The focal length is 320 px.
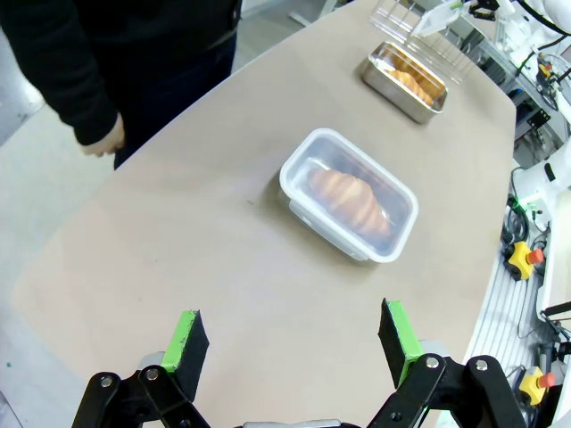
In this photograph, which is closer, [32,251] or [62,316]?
[62,316]

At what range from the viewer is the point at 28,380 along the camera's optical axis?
856mm

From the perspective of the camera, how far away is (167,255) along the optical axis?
1.248ft

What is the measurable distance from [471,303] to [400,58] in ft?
1.693

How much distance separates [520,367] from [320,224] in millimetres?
699

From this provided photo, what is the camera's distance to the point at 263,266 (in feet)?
1.350

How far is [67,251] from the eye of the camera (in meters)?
0.341

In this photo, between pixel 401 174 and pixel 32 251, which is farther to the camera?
pixel 32 251

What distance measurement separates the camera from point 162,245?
0.383 meters

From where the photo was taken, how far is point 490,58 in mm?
1959

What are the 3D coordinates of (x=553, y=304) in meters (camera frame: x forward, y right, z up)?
(0.651, 0.740, -0.236)

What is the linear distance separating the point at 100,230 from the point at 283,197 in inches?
9.94

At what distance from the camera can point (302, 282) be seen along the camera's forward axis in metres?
0.419

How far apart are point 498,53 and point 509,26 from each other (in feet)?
1.770

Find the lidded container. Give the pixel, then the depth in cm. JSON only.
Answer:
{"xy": [350, 195], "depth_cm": 43.8}

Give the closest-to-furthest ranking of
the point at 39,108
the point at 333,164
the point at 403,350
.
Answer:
the point at 403,350
the point at 333,164
the point at 39,108

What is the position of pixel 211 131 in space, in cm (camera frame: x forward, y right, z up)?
(46.1, -11.0, 13.0)

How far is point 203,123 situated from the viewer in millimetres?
462
